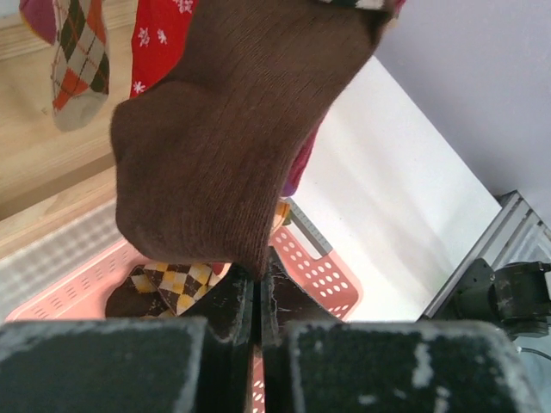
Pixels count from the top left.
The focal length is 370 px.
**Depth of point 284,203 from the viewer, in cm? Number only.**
41.0

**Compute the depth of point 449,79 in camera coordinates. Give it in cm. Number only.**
73.1

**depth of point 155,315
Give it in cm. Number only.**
39.6

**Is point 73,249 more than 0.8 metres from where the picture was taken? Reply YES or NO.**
NO

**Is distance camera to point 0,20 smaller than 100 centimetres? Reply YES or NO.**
YES

